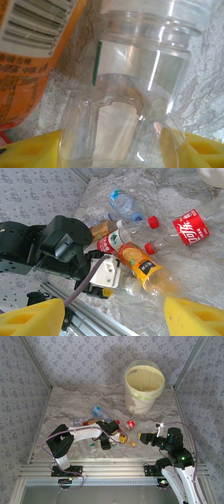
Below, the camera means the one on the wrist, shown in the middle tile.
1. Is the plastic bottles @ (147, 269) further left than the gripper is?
Nope.
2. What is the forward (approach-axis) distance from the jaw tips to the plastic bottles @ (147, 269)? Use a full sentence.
Looking down the gripper's axis, the fingertips are behind the plastic bottles @ (147, 269) by 6.4 inches.
